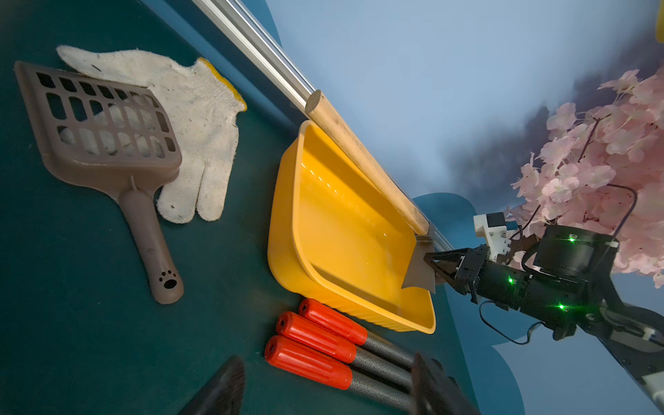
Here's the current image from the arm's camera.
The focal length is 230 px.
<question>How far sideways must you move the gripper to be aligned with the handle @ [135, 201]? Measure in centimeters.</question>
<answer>left: 15</answer>
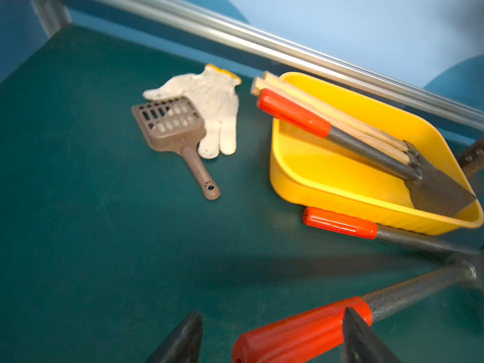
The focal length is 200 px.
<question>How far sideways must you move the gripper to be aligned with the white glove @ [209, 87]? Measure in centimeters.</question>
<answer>left: 11</answer>
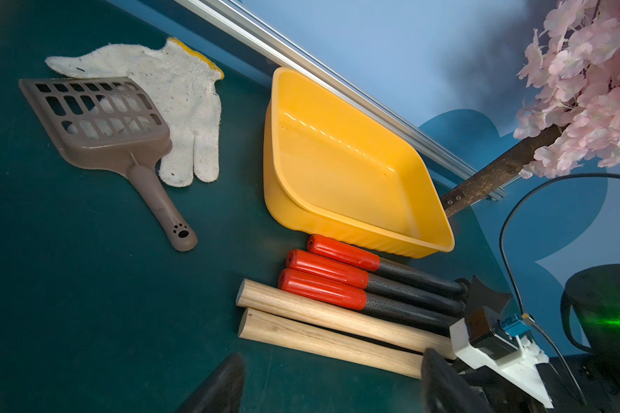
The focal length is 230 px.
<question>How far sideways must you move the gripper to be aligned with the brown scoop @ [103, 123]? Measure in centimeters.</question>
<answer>left: 20</answer>
